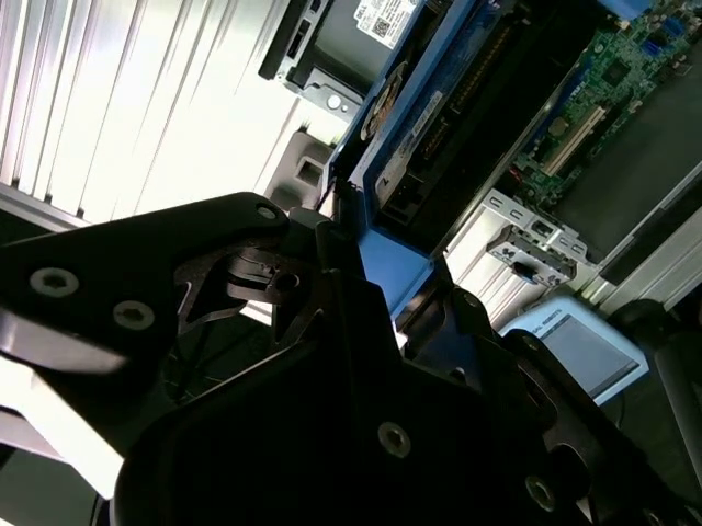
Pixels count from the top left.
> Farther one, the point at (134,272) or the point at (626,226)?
The point at (626,226).
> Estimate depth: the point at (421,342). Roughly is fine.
~13 cm.
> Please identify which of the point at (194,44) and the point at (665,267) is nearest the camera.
The point at (194,44).
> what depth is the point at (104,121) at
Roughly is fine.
~49 cm.
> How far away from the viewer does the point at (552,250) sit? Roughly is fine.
~43 cm.
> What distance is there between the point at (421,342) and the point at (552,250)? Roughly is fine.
~36 cm.
